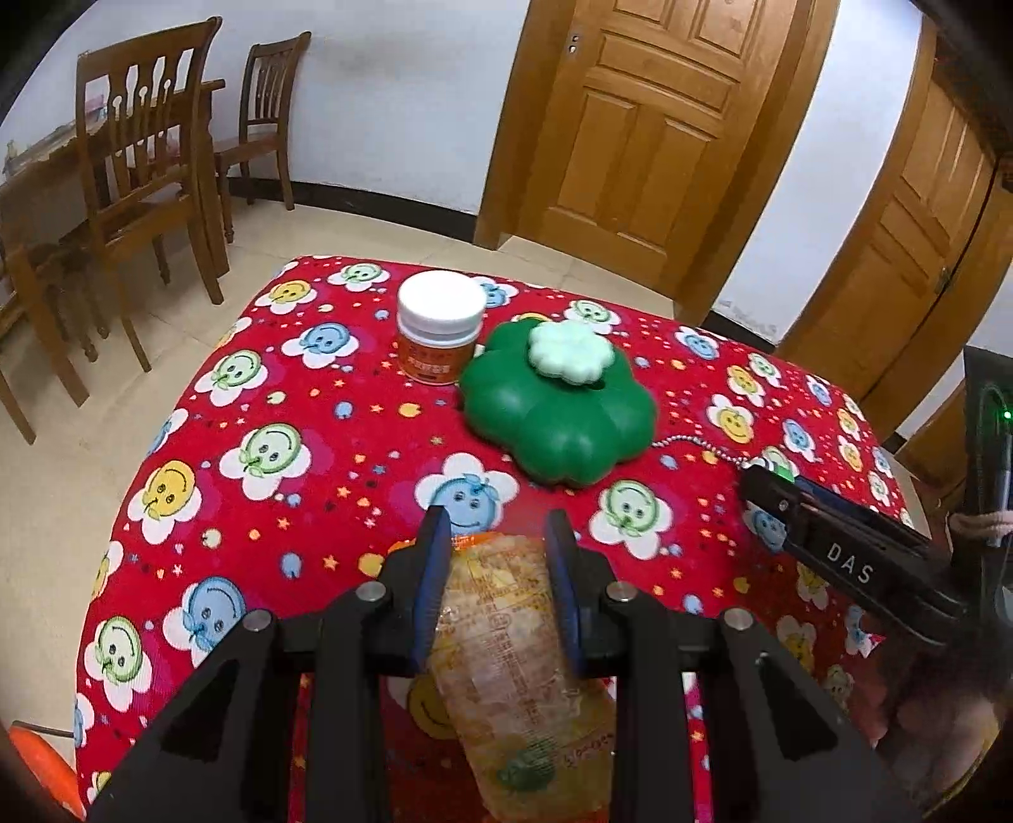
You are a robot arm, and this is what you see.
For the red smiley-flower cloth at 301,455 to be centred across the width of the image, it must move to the right.
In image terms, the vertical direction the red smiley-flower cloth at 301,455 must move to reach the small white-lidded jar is up.
